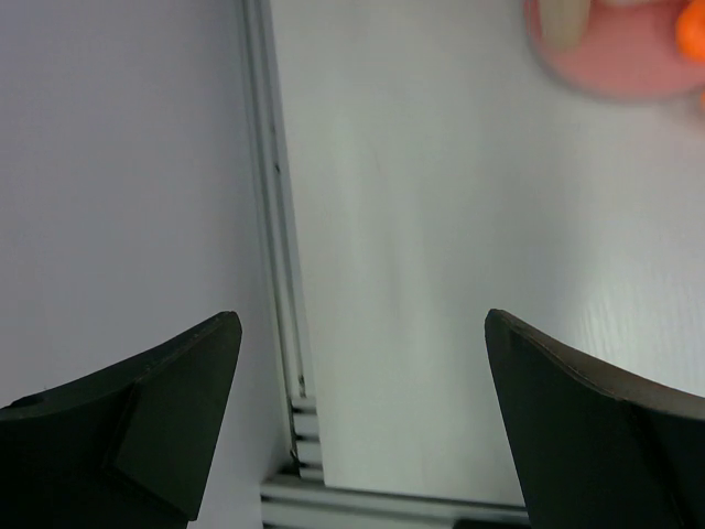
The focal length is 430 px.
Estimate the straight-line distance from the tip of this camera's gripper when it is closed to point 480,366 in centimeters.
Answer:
25.0

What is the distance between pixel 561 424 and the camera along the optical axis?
0.091 m

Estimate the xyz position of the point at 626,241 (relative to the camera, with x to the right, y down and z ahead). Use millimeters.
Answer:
(201, -17, 319)

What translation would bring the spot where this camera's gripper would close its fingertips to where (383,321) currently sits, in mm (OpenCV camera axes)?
(23, 33, 255)

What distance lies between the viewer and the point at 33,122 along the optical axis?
12.09 inches

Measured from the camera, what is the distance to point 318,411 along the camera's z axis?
435 millimetres

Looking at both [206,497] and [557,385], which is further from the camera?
[206,497]

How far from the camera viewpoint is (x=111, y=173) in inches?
14.04

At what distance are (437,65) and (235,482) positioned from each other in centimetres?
44.7

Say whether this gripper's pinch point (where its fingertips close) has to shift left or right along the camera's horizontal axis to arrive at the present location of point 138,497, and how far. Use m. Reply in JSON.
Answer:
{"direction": "left", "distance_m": 0.044}

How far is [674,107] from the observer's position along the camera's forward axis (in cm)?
30.4

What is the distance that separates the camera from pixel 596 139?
0.326m

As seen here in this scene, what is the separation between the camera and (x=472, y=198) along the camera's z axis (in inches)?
14.47

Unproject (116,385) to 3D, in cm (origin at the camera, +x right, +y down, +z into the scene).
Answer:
(-4.7, 2.3, 8.3)

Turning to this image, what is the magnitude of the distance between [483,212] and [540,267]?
6.5 centimetres

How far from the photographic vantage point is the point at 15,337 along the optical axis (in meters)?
0.280

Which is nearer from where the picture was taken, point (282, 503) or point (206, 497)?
point (206, 497)

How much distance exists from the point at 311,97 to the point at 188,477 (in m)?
0.397

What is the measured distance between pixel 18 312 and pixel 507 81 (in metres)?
0.401

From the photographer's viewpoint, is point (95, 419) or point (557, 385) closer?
point (95, 419)

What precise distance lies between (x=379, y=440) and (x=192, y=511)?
322 millimetres

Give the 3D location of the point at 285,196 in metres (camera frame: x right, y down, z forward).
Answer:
(-0.078, -0.074, 0.466)

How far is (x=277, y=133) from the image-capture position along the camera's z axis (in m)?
0.469

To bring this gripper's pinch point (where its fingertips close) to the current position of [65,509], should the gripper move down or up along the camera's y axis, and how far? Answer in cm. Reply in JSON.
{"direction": "down", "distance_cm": 2.0}

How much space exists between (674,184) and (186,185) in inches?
16.41

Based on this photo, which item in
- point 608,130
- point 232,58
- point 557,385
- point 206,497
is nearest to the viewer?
point 557,385

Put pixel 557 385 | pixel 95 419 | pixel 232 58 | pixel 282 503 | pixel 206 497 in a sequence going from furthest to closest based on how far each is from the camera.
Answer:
pixel 232 58 > pixel 282 503 > pixel 206 497 > pixel 557 385 > pixel 95 419
